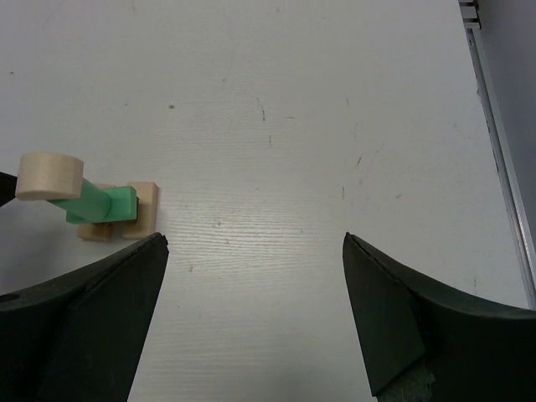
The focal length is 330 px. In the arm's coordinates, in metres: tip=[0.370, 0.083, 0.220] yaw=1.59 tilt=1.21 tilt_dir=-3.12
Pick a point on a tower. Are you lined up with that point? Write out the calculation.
Tower: pixel (92, 205)
Going straight down, the gripper lands at: (261, 283)
Error right in the picture ~ -0.143 m
Error up in the picture ~ 0.054 m
Picture right, in the arm's axes = (cos(yaw), sin(yaw)) = (cos(1.59), sin(1.59)) = (-0.019, 1.000)
Picture up, in the arm's axes = (-sin(yaw), cos(yaw)) = (-1.000, -0.019)
Move = error right * picture right + error up * picture up = -0.143 * (-0.019, 1.000) + 0.054 * (-1.000, -0.019) = (-0.051, -0.144) m
Target = tip + move = (0.370, 0.083) + (-0.051, -0.144) = (0.319, -0.061) m
Length of the move = sqrt((-0.051)**2 + (-0.144)**2) = 0.153 m
Lined up (within 0.02 m)? 0.153 >= 0.02, so no
